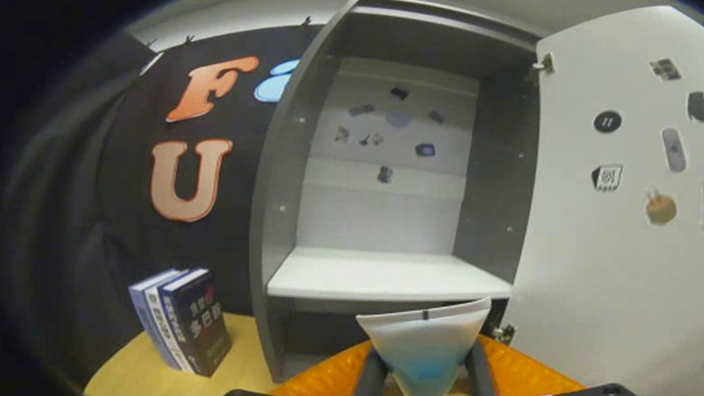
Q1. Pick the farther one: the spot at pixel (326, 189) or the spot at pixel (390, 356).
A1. the spot at pixel (326, 189)

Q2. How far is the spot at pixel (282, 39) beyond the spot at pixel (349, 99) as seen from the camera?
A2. about 13.3 cm

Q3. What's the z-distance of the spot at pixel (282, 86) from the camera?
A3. about 82.2 cm

